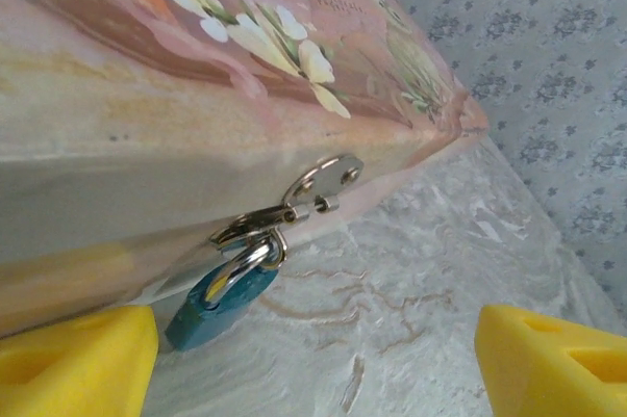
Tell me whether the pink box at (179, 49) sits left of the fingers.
yes
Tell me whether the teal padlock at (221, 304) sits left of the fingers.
yes
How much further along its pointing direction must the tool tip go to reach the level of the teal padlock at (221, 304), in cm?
0.7
